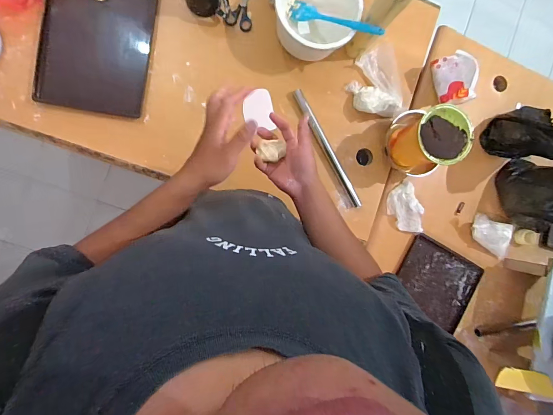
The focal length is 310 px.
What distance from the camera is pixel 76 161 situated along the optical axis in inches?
54.24

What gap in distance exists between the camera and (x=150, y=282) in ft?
0.91

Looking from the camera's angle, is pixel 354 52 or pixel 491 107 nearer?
pixel 354 52

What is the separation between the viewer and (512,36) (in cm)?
178.9

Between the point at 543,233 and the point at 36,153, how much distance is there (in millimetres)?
1975

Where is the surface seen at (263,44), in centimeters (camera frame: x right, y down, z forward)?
(-3.5, -43.4, 82.3)

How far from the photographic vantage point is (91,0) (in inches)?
29.84

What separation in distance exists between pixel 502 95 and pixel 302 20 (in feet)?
2.18

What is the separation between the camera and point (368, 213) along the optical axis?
89.2cm

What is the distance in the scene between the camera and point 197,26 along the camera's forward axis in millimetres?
803

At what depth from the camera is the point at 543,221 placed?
965 mm

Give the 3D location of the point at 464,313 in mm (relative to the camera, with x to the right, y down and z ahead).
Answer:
(587, 331, 968)

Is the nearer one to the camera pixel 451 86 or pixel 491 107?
pixel 451 86

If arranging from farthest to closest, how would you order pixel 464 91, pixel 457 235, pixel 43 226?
1. pixel 43 226
2. pixel 457 235
3. pixel 464 91

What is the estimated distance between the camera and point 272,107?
835 mm

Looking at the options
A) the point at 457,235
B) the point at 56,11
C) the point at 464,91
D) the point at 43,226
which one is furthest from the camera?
the point at 43,226

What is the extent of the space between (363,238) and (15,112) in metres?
0.93

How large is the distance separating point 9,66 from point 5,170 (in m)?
0.91

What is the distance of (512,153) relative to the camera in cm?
95.5

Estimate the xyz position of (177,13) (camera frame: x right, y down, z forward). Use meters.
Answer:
(-0.252, -0.498, 0.793)

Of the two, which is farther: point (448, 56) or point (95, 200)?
point (95, 200)

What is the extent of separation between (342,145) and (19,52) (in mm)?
832

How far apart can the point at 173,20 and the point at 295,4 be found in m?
0.32
